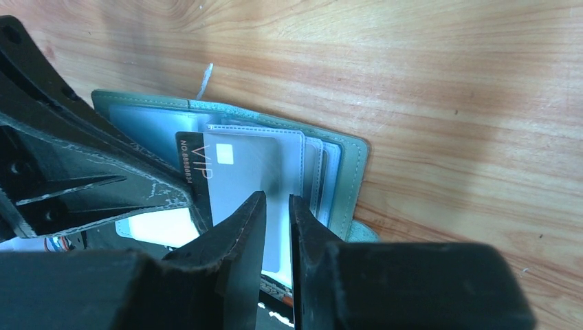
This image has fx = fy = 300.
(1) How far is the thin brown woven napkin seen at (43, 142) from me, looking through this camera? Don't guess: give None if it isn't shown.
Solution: None
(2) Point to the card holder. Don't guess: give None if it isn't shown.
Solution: (353, 161)
